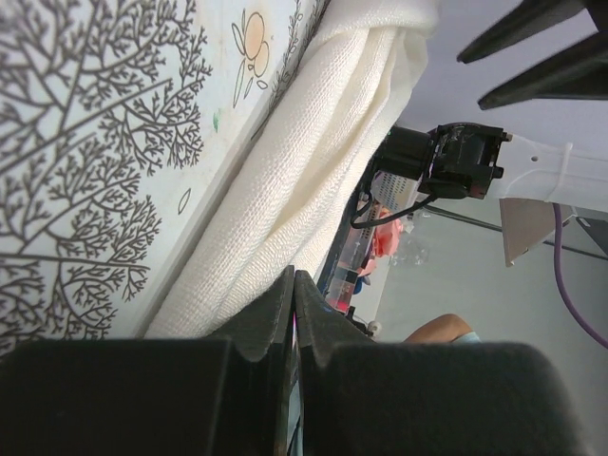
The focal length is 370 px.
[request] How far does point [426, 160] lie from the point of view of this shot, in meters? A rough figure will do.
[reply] Approx. 0.47 meters.
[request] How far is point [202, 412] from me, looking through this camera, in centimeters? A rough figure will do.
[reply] Approx. 3 centimeters.
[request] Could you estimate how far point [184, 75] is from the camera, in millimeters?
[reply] Approx. 64 millimeters.
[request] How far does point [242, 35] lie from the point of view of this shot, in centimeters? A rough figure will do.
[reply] Approx. 8 centimeters.
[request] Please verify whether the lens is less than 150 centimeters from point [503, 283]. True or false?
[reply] False.
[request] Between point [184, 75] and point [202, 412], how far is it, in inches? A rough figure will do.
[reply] Approx. 2 inches.
